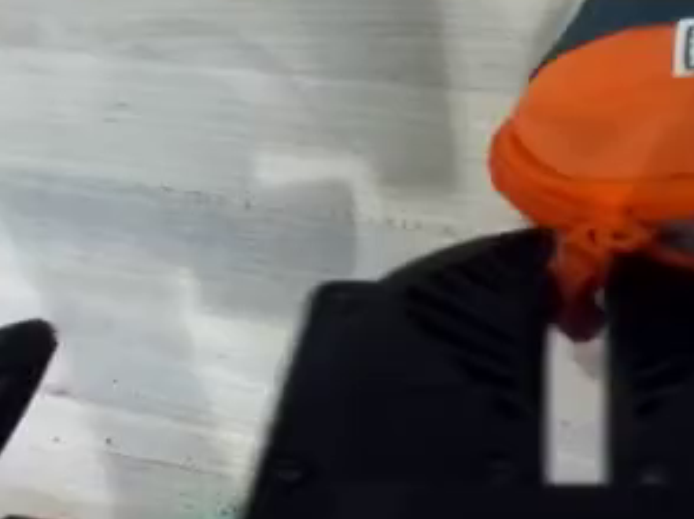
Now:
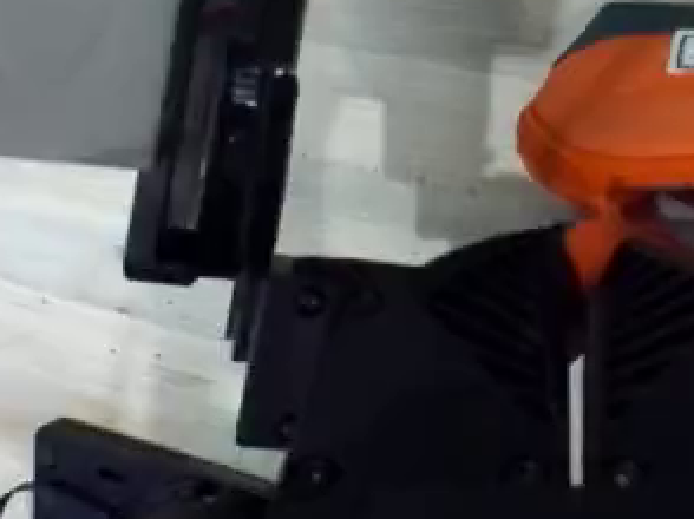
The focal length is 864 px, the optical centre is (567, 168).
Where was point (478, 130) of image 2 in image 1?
[451, 160]
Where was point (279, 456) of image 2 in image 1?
out of view
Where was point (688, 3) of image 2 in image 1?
out of view
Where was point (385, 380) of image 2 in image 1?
on the gripper
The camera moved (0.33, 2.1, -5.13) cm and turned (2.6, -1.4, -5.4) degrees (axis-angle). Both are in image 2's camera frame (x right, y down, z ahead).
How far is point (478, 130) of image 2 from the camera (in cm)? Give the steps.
Same point in image 1: (451, 160)
Lens distortion: small
Without the rotation = (451, 160) rotated by (-2.6, 1.4, 5.4) degrees = (472, 189)
Parallax in y = 189 - 130 = 59 px
Pixels from centre = 189 - 168 = 21 px
Depth = (focal length * move down - pixels from centre * move ahead) / parallax = (864 * 2.1 - 21 * (-5.13)) / 59 = (1814.4 - (-107.73)) / 59 = 1922.13 / 59 = 32.6 cm
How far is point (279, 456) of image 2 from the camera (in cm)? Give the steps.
Same point in image 1: out of view, so can't triangulate
Depth by eye ≈ 37.6 cm
